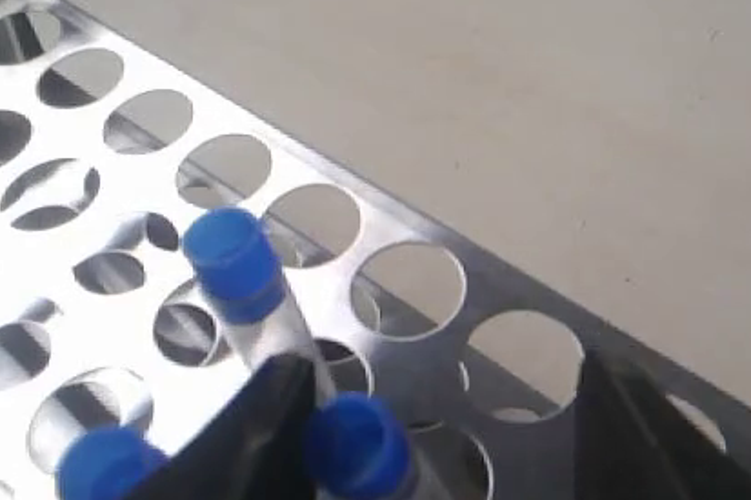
Checking alignment with the blue-capped tube at <233, 260>: does the arm go left or right?
A) right
B) left
-> B
Estimate how far from the lens the blue-capped tube at <233, 260> is.
A) 2 in
B) 10 in
C) 5 in
-> C
